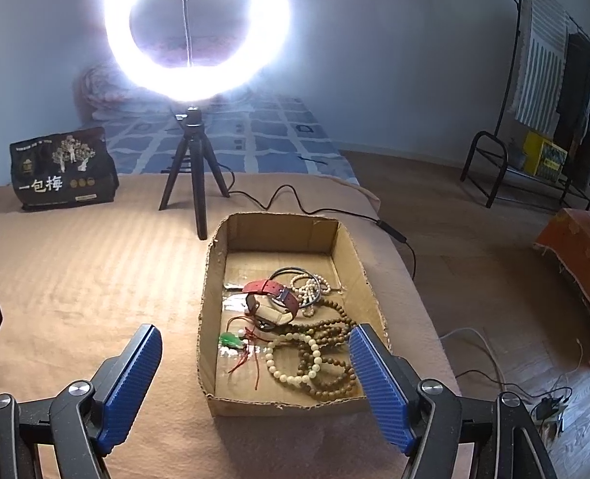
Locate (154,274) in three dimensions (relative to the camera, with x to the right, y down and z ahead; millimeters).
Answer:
(-192, 48, 374)

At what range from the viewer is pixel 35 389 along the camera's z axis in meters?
0.201

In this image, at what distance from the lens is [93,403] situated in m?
0.058

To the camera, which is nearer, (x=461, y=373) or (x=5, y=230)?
(x=5, y=230)

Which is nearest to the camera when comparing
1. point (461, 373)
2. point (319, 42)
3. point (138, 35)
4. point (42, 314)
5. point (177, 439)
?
point (177, 439)

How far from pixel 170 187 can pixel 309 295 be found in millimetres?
307

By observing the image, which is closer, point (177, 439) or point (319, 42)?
point (177, 439)

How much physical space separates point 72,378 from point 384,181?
1.534 metres

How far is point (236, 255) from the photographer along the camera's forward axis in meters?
0.416

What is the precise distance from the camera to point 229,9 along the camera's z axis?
0.968 ft

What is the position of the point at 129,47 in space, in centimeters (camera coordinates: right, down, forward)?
(-22.6, -28.2, 31.4)

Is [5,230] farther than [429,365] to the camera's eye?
Yes

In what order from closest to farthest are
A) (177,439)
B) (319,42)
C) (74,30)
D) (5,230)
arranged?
(177,439)
(5,230)
(74,30)
(319,42)

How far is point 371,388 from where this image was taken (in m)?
0.089

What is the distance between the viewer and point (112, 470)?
0.170 metres

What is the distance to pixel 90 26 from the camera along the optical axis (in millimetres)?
815

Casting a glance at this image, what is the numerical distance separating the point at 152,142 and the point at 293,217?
24.57 inches

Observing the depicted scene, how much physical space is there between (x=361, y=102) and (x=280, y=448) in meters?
1.771

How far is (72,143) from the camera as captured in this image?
1.381ft

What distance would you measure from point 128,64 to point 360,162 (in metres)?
1.481

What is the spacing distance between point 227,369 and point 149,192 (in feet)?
1.355

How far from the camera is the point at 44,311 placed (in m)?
0.283

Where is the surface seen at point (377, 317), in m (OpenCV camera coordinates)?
(0.086, 0.079, 0.292)
